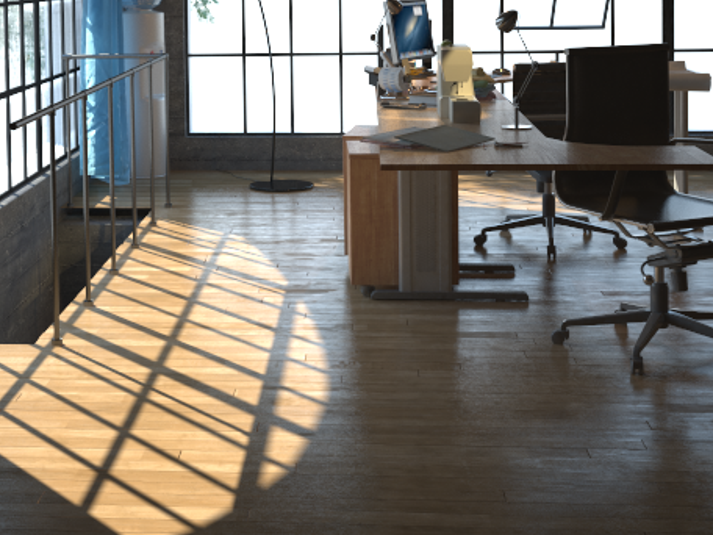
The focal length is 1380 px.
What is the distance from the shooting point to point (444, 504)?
11.6 ft

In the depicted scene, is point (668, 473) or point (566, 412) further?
point (566, 412)

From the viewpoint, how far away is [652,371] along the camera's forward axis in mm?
4630

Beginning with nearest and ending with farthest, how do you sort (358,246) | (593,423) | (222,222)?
(593,423), (358,246), (222,222)

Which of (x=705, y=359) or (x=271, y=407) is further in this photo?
(x=705, y=359)

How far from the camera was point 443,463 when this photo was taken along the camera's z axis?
3.80m

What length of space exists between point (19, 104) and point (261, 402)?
14.3 m

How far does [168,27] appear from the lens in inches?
341

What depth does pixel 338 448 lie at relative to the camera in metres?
3.90

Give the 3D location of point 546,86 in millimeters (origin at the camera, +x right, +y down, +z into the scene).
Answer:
(852, -809, 6254)

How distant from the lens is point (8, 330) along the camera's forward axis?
6507mm

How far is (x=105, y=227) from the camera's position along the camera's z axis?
24.5 ft

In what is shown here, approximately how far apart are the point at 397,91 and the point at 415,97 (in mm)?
251

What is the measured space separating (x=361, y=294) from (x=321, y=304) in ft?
0.72

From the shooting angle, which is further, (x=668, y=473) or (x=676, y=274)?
(x=676, y=274)

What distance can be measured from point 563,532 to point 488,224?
376cm

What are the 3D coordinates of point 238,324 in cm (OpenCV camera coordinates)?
(-43, 21, 515)

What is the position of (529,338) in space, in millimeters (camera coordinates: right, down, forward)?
(594, 235, 4994)

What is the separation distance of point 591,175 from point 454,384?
98 centimetres

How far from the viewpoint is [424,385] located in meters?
4.46

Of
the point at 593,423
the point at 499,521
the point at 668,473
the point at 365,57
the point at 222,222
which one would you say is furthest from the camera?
the point at 365,57

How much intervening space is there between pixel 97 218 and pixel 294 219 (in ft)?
3.98

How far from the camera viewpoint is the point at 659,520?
3466mm
